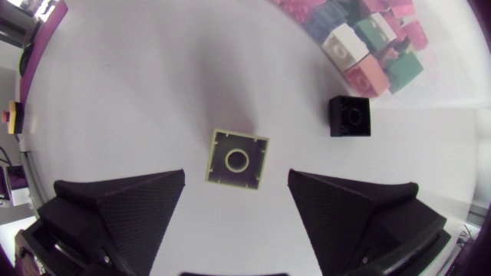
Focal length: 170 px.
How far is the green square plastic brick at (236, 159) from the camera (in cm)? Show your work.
Physical size ≈ 3.1 cm
Endpoints: (210, 154), (263, 164)
Size in the image = √((263 − 210)² + (164 − 154)²) = 54 px
Distance = focal length × physical size ÷ size in the image = 170 × 3.1 ÷ 54 = 9.8 cm
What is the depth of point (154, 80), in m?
0.149
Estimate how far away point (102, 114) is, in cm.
15.3
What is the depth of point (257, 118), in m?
0.141
